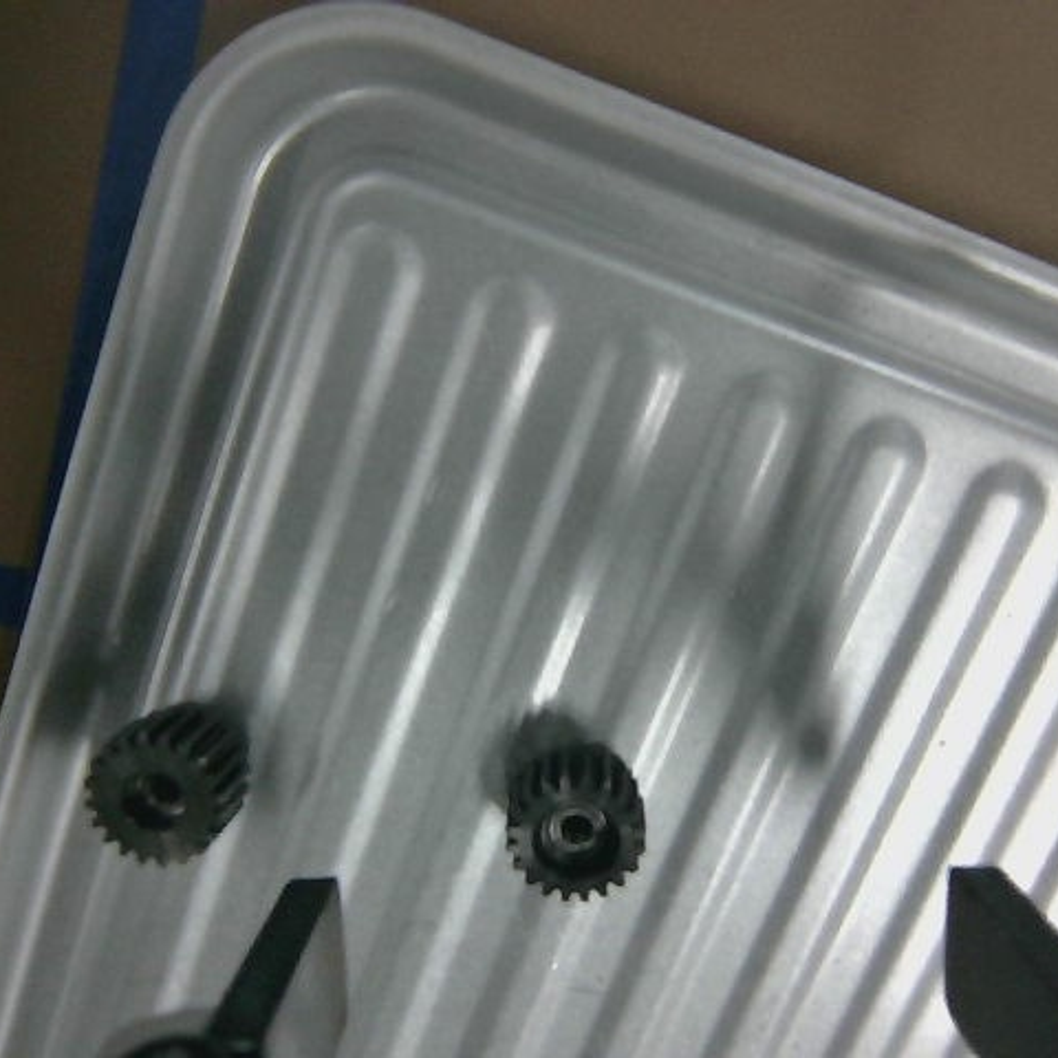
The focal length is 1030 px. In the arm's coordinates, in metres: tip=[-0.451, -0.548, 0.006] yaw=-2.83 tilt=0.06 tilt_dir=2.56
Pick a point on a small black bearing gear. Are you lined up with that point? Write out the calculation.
Small black bearing gear: at (168, 781)
Where the gripper would land: (628, 857)
Gap right in the picture ≈ -0.071 m
Gap up in the picture ≈ 0.022 m
Picture right, in the arm's axes = (cos(yaw), sin(yaw)) = (cos(-2.83), sin(-2.83)) = (-0.952, -0.307)
Picture up, in the arm's axes = (-sin(yaw), cos(yaw)) = (0.307, -0.952)
Move = gap right × picture right + gap up × picture up = -0.071 × (-0.952, -0.307) + 0.022 × (0.307, -0.952) = (0.074, 0.001) m
Target = tip + move = (-0.451, -0.548) + (0.074, 0.001) = (-0.377, -0.547) m
Length of the move = √(0.074² + 0.001²) = 0.074 m
Lined up (within 0.02 m)? 0.074 ≥ 0.02, so no
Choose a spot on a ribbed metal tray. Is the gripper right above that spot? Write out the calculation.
Ribbed metal tray: at (516, 395)
Where the gripper would land: (628, 857)
Gap right in the picture ≈ -0.017 m
Gap up in the picture ≈ 0.078 m
Picture right, in the arm's axes = (cos(yaw), sin(yaw)) = (cos(-2.83), sin(-2.83)) = (-0.952, -0.307)
Picture up, in the arm's axes = (-sin(yaw), cos(yaw)) = (0.307, -0.952)
Move = gap right × picture right + gap up × picture up = -0.017 × (-0.952, -0.307) + 0.078 × (0.307, -0.952) = (0.040, -0.069) m
Target = tip + move = (-0.451, -0.548) + (0.040, -0.069) = (-0.411, -0.617) m
Length of the move = √(0.040² + (-0.069)²) = 0.080 m
Lined up (within 0.02 m)? 0.080 ≥ 0.02, so no
